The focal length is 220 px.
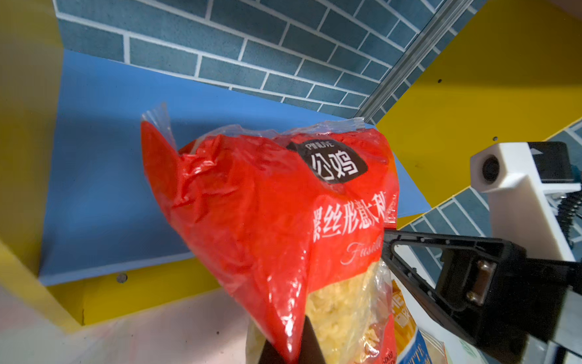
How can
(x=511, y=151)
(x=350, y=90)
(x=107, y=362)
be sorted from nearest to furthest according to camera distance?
(x=511, y=151), (x=107, y=362), (x=350, y=90)

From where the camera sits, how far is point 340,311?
0.10 meters

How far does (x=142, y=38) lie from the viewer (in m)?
0.30

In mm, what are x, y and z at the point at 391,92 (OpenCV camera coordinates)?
(276, -225, 627)

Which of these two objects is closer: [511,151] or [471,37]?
[511,151]

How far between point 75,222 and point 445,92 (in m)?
0.50

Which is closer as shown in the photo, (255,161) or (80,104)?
(255,161)

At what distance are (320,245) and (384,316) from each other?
8.1 cm

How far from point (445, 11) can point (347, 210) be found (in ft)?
2.04

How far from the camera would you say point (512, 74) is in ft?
1.07

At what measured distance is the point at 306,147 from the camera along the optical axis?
0.390 ft

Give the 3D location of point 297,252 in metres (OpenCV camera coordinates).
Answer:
(0.002, 0.024, 0.078)

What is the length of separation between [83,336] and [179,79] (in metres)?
0.27

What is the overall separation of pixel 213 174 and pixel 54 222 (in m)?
0.12

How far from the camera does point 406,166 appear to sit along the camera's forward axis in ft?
1.46

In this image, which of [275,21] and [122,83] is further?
[275,21]

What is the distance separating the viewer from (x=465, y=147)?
1.204ft

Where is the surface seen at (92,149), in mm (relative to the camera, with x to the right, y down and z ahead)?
(-150, -23, 169)

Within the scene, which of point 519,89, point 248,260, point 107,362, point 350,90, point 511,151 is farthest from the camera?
point 350,90

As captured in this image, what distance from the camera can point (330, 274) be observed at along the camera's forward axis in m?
0.10

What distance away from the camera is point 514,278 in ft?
0.41

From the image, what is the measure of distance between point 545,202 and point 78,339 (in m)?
0.38

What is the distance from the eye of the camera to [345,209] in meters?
0.10
